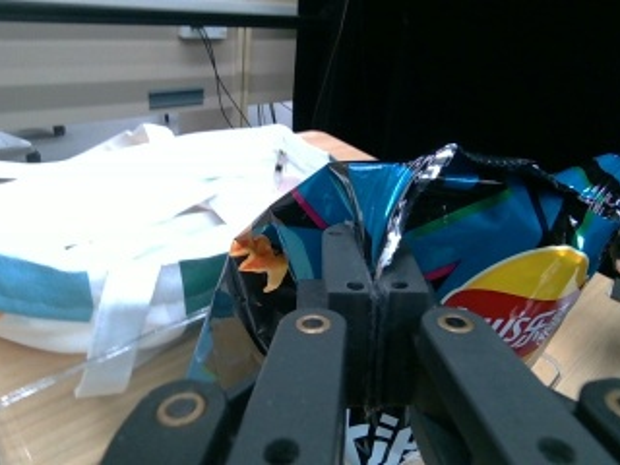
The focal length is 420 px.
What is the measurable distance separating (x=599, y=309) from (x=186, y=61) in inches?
58.43

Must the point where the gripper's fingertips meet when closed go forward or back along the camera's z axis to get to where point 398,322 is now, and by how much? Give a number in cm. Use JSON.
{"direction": "back", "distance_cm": 3.2}

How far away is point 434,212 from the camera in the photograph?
11.0cm

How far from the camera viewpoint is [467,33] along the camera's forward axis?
1307mm

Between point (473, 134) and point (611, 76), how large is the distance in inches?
15.91

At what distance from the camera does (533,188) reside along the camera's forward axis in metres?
0.108

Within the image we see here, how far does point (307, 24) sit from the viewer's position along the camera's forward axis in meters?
1.355

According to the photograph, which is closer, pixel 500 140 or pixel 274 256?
pixel 274 256

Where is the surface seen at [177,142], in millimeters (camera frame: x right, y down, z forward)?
(-135, -91, 427)

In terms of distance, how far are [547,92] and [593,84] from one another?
0.379 ft

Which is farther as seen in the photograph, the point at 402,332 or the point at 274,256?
the point at 274,256

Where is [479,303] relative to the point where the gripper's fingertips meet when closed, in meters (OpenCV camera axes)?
(0.039, 0.013, 0.008)

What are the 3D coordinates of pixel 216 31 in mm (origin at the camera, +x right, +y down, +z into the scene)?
(-339, -723, 1514)

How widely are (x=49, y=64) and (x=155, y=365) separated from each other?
132.5cm

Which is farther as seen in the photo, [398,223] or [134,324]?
[134,324]

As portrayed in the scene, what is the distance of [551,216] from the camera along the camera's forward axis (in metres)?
0.111

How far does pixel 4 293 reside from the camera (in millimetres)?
221

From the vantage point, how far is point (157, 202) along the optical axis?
0.417m

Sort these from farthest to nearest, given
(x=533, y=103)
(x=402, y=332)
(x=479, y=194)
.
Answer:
1. (x=533, y=103)
2. (x=479, y=194)
3. (x=402, y=332)

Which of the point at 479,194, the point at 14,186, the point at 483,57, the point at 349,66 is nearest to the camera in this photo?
the point at 479,194

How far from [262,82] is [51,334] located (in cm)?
161.8

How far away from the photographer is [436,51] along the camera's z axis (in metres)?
1.404

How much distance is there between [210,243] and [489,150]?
1.170m

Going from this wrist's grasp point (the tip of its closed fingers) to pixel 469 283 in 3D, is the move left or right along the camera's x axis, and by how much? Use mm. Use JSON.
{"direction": "right", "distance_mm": 35}

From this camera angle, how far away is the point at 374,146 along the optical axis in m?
1.784

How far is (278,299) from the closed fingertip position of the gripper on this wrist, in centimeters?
3.9

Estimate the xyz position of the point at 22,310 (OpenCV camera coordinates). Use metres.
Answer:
(-0.153, 0.042, 0.224)
